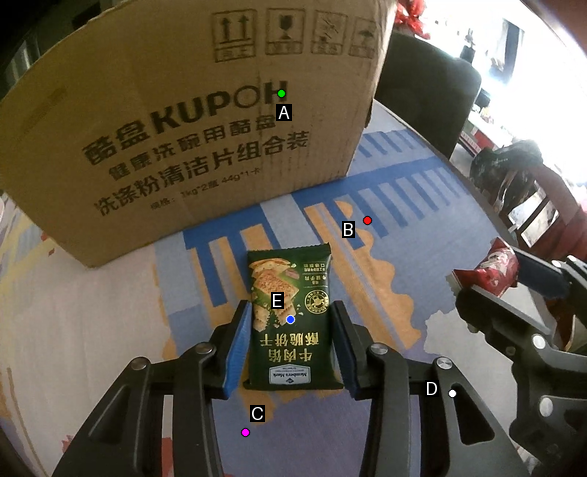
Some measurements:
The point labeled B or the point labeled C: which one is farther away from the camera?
point labeled B

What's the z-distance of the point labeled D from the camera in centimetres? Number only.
5.3

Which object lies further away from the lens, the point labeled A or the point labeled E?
point labeled E

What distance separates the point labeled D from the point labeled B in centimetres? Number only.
13.5

